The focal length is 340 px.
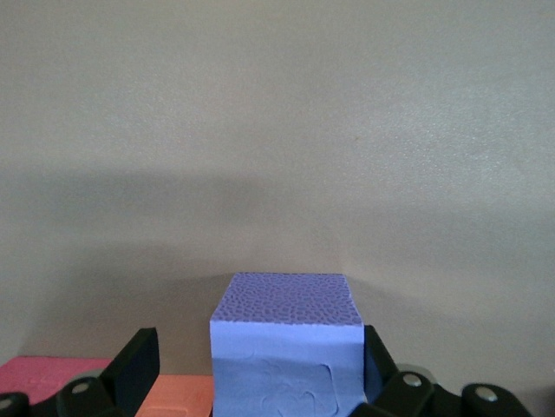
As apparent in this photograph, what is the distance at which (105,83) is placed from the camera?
177 millimetres

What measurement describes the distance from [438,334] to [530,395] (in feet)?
0.210

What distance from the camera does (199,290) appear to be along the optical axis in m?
0.188

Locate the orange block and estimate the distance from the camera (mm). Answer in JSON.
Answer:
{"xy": [179, 396], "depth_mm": 185}

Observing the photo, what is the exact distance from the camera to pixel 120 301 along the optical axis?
0.191 meters

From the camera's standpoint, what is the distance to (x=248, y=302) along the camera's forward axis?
0.146 m

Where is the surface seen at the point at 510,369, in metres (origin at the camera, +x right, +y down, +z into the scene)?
(0.130, 0.090, 0.188)

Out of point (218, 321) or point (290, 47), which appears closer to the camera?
point (218, 321)

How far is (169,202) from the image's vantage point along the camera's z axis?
0.600 ft

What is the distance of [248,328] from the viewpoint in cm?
12.7

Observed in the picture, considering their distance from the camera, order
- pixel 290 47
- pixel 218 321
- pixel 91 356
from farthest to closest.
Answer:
pixel 91 356, pixel 290 47, pixel 218 321

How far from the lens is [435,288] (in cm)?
18.3

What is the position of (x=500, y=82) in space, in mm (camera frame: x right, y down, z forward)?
(113, -65, 169)

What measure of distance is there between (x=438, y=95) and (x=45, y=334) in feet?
0.844

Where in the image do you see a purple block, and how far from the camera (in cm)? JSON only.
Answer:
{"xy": [287, 348], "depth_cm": 12.7}

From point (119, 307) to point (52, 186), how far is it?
77mm

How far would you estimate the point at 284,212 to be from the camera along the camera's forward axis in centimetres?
18.1

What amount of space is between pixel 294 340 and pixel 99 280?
126 mm

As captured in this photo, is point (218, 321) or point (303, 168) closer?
point (218, 321)
